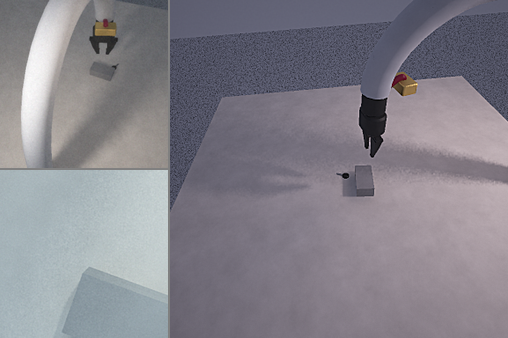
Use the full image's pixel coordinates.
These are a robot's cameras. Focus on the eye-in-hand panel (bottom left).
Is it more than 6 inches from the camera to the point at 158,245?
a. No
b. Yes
b. Yes
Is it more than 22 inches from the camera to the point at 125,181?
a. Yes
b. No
b. No
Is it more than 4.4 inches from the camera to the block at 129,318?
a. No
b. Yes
b. Yes
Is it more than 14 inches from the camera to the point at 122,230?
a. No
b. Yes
a. No
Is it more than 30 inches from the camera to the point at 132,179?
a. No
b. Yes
a. No
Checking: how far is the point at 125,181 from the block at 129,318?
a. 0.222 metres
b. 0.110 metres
b. 0.110 metres
